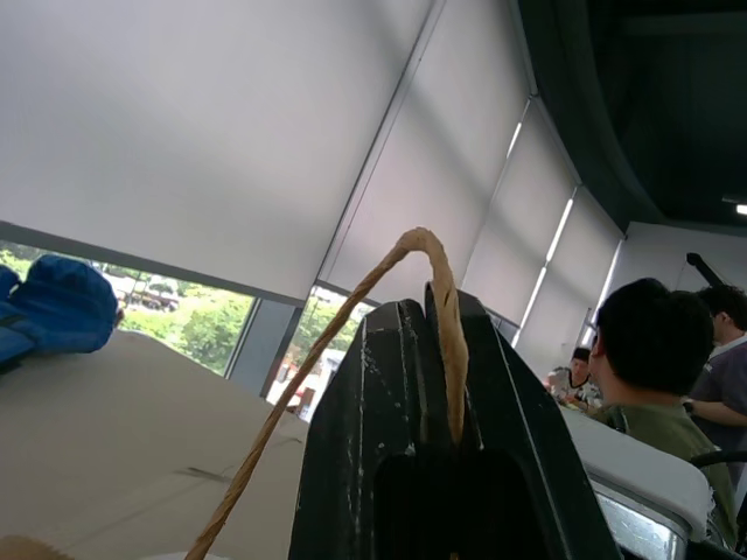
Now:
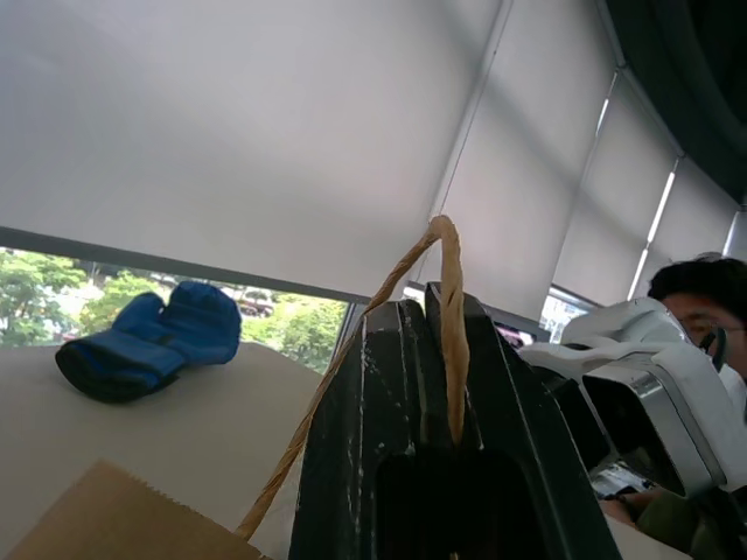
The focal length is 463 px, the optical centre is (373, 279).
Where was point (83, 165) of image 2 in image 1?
out of view
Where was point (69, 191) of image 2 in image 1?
out of view
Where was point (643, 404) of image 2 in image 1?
hidden
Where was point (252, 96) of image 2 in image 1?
[165, 68]
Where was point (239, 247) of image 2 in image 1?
[139, 230]
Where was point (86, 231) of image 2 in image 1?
out of view
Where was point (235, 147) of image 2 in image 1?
[140, 121]
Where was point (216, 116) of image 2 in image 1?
[121, 84]
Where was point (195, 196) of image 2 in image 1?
[90, 169]
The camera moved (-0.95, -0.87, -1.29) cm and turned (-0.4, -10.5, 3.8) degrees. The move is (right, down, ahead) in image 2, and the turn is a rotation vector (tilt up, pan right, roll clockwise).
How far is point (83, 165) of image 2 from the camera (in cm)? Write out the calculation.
Same point in image 1: out of view, so can't triangulate
Depth by eye ≈ 70.0 cm
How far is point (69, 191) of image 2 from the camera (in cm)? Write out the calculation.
Same point in image 1: out of view, so can't triangulate
Depth by eye ≈ 69.4 cm
